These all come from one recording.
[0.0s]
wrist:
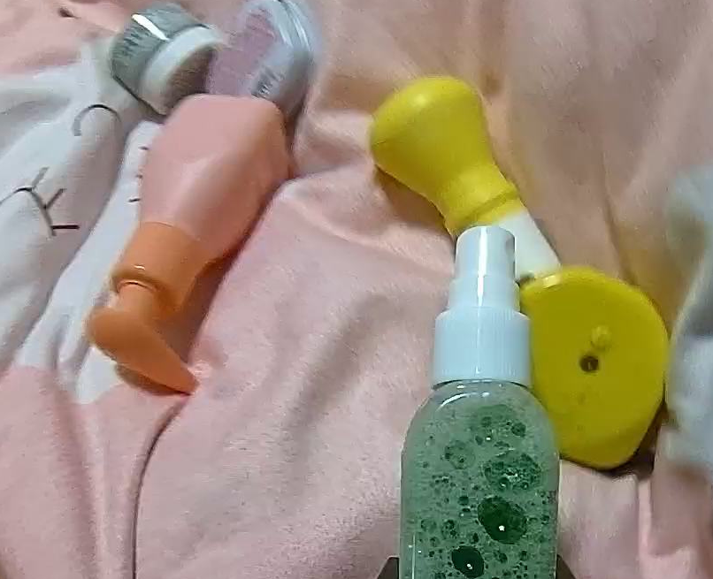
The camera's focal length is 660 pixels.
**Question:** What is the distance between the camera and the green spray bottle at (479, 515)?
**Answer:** about 11.1 cm

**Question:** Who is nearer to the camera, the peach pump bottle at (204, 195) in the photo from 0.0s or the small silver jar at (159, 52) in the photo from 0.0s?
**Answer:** the peach pump bottle

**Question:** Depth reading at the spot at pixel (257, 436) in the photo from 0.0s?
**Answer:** about 17.6 cm

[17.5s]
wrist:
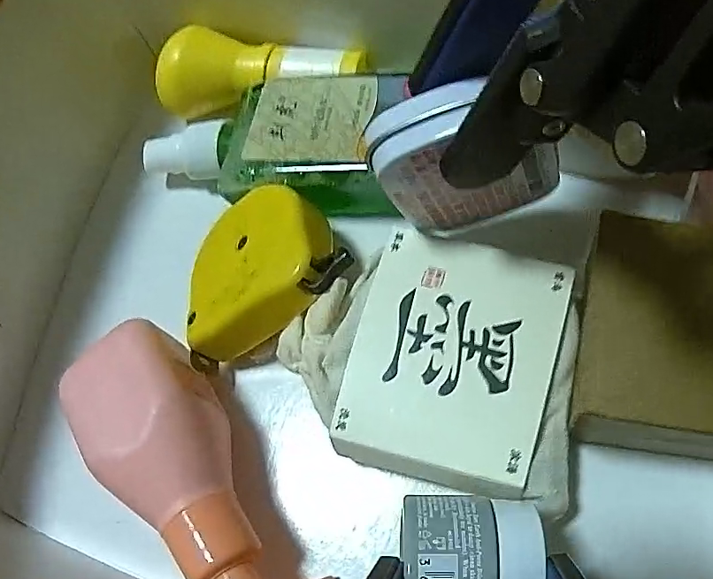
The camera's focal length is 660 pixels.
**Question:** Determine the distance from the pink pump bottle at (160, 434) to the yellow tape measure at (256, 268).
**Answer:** about 5.5 cm

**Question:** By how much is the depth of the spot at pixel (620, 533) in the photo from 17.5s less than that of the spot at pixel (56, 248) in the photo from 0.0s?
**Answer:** 5.4 cm

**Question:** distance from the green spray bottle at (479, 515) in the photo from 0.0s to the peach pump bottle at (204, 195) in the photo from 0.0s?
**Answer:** about 13.9 cm

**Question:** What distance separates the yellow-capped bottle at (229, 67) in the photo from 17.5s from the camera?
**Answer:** about 24.1 cm

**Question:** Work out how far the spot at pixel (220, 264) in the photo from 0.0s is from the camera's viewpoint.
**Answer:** about 21.4 cm

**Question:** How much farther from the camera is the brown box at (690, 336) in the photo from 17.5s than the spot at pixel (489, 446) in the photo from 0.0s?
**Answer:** 3.4 cm

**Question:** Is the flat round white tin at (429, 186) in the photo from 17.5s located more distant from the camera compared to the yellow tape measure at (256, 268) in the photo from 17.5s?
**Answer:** no

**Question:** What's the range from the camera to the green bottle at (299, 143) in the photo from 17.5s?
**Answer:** about 21.4 cm

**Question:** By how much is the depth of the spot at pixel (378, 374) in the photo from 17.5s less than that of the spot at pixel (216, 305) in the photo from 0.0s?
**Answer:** 3.0 cm

